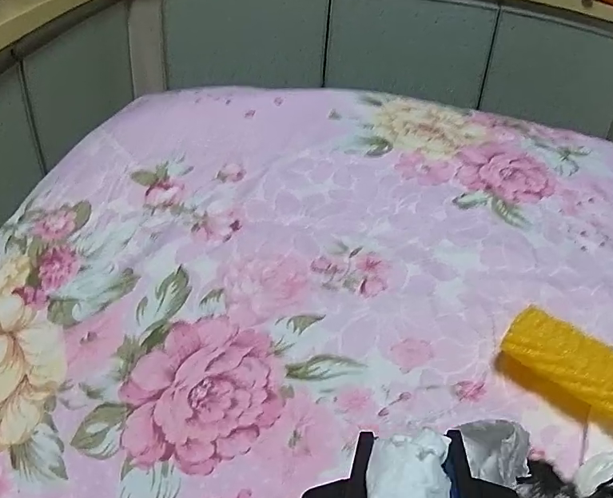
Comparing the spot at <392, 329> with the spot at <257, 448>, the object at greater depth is the spot at <392, 329>.
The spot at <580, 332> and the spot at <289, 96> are 12.2 in apart.
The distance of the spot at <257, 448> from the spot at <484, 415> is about 3.9 in.
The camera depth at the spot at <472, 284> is 10.2 in.
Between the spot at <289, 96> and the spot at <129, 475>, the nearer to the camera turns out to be the spot at <129, 475>.
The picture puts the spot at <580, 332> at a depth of 8.3 in.
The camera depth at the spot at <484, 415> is 7.6 in.
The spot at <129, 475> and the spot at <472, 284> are 7.8 in apart.
